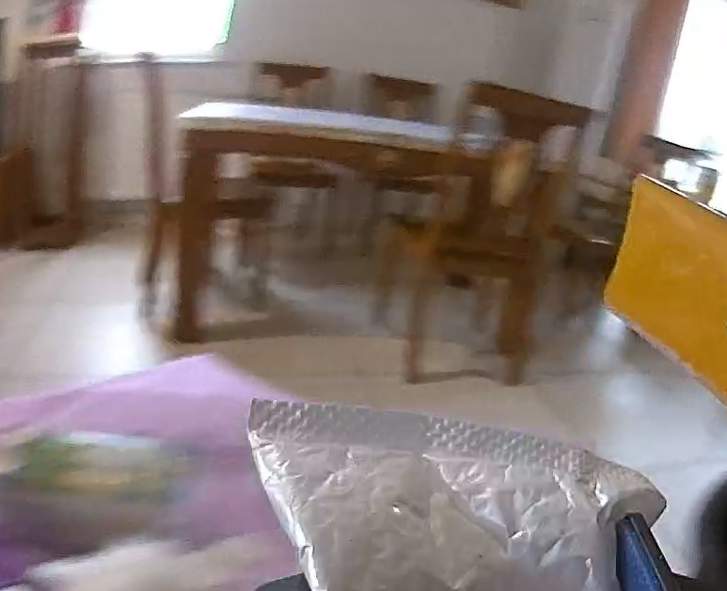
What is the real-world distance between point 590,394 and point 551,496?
1995mm

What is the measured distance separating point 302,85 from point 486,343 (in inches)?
70.10

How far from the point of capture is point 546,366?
6.926ft

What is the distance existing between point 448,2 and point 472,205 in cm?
191.6

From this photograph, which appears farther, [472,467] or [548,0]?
[548,0]

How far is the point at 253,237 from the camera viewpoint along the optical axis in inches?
101.74

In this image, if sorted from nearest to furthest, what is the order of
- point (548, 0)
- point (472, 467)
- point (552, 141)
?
1. point (472, 467)
2. point (552, 141)
3. point (548, 0)

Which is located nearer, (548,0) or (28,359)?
(28,359)

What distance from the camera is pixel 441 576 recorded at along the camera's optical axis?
0.10 metres

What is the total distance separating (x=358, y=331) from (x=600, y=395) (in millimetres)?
922

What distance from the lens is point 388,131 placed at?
1.97 metres

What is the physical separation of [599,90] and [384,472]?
3466 mm

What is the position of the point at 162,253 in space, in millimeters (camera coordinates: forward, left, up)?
(2411, 871, 201)

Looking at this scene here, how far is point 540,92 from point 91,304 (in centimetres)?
280.7

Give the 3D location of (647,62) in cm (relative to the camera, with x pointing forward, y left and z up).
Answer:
(309.3, -164.8, 151.5)

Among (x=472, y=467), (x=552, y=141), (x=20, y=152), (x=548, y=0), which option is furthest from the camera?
(x=548, y=0)

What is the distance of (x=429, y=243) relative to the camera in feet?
5.84

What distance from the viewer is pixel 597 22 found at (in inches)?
116.08

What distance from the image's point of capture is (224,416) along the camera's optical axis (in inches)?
14.69

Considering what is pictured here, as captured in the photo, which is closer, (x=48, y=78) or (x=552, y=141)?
(x=552, y=141)

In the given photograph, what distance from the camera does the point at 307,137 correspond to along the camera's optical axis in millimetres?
1802

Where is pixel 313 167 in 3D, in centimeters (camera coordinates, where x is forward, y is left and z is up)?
(291.0, 26.5, 64.7)

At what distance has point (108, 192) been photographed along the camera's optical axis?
312.2cm
